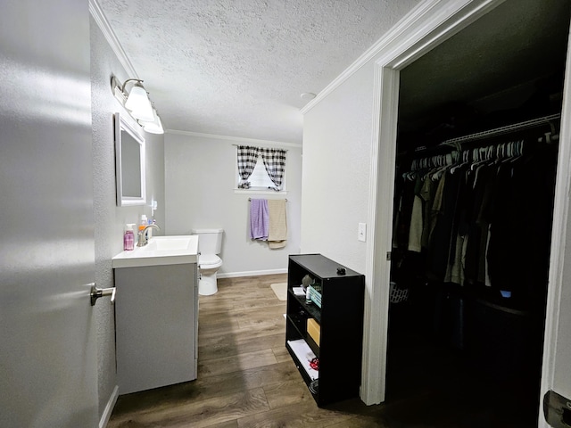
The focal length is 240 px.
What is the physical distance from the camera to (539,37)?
133cm

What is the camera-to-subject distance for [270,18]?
123cm

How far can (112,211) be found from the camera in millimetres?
1495

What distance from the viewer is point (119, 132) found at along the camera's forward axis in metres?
1.53

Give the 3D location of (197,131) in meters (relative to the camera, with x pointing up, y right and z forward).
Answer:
(1.19, -1.26, 3.45)

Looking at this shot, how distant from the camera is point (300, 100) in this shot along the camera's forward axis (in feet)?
7.33

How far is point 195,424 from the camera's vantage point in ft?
4.46

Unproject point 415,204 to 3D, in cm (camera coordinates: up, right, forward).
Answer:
(9, 119, 220)

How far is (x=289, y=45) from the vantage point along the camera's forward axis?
4.76ft

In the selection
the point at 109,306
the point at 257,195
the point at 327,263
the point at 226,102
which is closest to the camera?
the point at 109,306

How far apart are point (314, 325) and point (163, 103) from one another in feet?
8.11

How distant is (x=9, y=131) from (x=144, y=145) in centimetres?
213

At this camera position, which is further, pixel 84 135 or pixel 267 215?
pixel 267 215

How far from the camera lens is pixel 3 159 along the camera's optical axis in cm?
40

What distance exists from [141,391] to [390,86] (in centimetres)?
249

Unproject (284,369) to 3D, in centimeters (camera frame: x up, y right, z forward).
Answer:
(-118, -1, 182)

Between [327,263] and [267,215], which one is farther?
[267,215]

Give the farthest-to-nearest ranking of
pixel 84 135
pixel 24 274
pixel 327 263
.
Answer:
pixel 327 263
pixel 84 135
pixel 24 274

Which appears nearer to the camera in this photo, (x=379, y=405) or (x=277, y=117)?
(x=379, y=405)

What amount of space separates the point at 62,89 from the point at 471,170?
2.30 m

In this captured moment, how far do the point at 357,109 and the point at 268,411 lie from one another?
6.59ft

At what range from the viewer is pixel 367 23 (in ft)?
4.14

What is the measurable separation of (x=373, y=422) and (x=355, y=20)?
2.23 m
